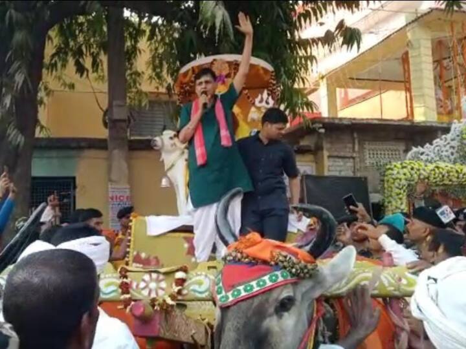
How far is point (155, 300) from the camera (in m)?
3.512
